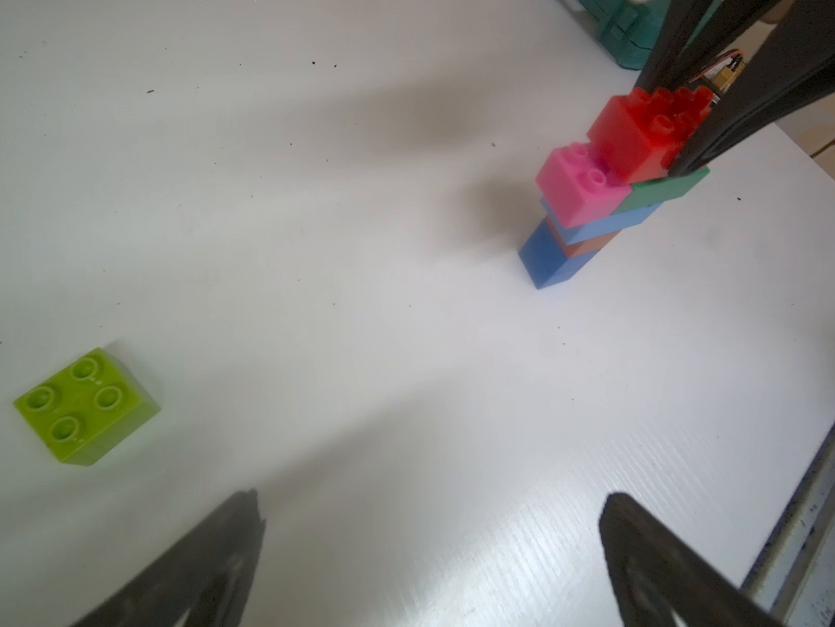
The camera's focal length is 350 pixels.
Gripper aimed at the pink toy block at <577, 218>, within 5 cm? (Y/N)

N.

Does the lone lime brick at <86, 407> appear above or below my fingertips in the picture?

Above.

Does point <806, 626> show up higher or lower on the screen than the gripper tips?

Lower.

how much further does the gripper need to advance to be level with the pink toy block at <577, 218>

About 11.5 cm.

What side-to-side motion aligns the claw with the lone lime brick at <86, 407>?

14.1 cm to the left.

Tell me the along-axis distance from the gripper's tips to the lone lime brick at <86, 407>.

About 4.8 cm.

